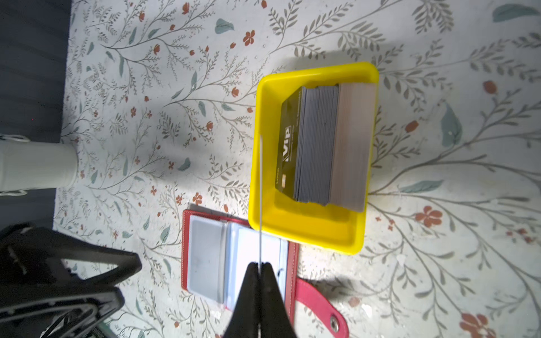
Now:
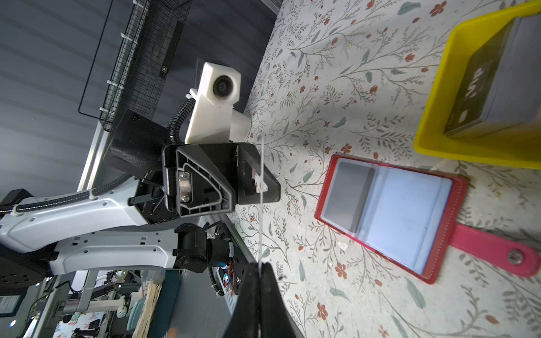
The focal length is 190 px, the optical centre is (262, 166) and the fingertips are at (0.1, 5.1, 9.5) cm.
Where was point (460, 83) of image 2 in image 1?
[278, 137]
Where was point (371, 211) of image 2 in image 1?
[232, 276]
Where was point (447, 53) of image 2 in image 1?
[259, 106]
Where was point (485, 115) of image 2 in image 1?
[296, 193]
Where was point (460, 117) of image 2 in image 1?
[282, 181]
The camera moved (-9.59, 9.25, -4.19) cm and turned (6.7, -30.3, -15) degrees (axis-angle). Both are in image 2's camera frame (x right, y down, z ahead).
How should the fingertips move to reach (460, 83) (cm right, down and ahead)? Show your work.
Same point in image 1: (278, 137)
Lens distortion: small
With the camera's turn undone = (278, 137) rotated by (-6.7, 30.3, 15) degrees = (400, 177)
Parallax in y = 177 - 83 = 94 px
Pixels from centre = 177 - 166 = 11 px
Depth = (focal length * move down - pixels from centre * move ahead) / parallax = (190 * 9.25 - 11 * (-4.19)) / 94 = (1757.5 - (-46.09)) / 94 = 1803.59 / 94 = 19.2 cm
Right of the camera: about 20.2 cm
Down from the camera: about -7.9 cm
Offset = (right, down, depth) - fingertips = (20.2, -7.9, 19.2) - (0.1, 5.1, 9.5) = (20.1, -13.0, 9.7) cm
Would closing now pinch that exact spot? no
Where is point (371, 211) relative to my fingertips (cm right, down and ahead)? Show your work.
Same point in image 1: (232, 276)
Lens distortion: small
With the camera's turn undone = (232, 276) rotated by (-6.7, 30.3, 15) degrees = (302, 311)
Parallax in y = 311 - 211 = 100 px
Pixels from centre = 311 - 166 = 145 px
Depth = (focal length * move down - pixels from centre * move ahead) / parallax = (190 * 9.25 - 145 * (-4.19)) / 100 = (1757.5 - (-607.55)) / 100 = 2365.05 / 100 = 23.7 cm
Right of the camera: about 13.7 cm
Down from the camera: about 5.3 cm
Offset = (right, down, depth) - fingertips = (13.7, 5.3, 23.7) - (0.1, 5.1, 9.5) = (13.6, 0.2, 14.2) cm
Would closing now pinch that exact spot? no
